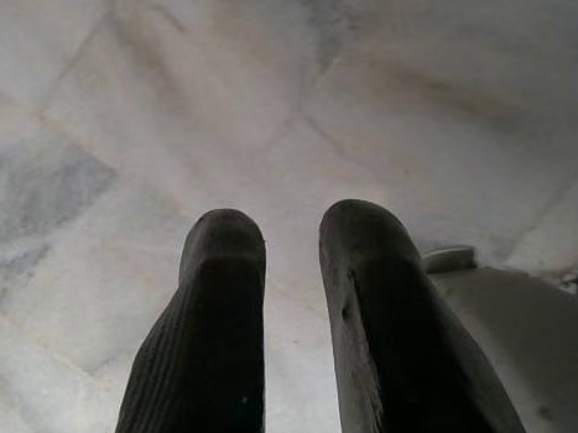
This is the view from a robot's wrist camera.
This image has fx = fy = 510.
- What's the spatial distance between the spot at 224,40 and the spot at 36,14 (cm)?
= 26.3
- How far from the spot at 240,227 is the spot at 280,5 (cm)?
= 63.5
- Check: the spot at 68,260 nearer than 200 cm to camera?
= yep
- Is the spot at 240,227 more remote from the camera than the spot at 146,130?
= nope
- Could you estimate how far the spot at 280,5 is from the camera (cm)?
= 65.9
